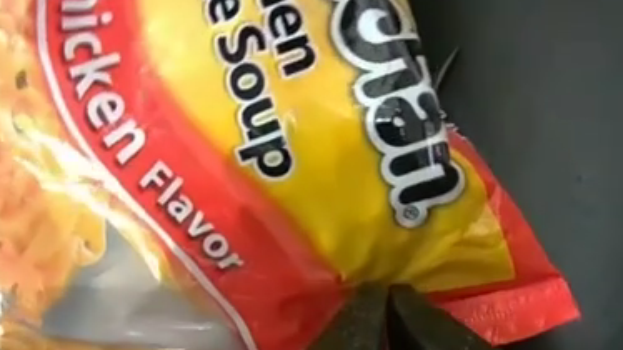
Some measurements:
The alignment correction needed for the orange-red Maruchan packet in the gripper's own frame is three centimetres left and three centimetres up.
